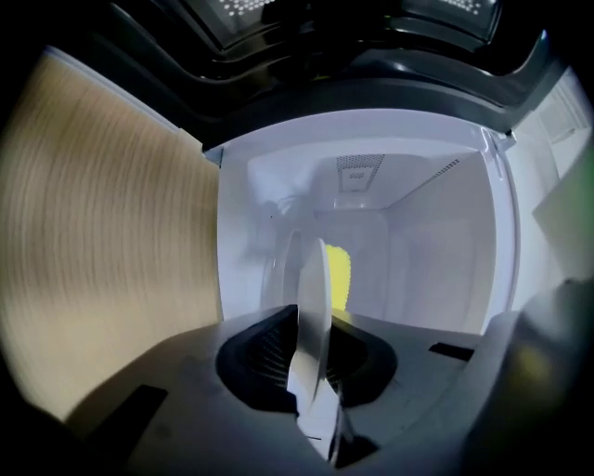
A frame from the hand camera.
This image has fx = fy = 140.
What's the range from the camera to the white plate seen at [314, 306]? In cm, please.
9.1 centimeters, roughly.
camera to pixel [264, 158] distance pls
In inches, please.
The camera is 3.6 inches from pixel [264, 158].
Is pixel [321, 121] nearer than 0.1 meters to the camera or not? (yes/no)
Yes
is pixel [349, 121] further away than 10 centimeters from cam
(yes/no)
No
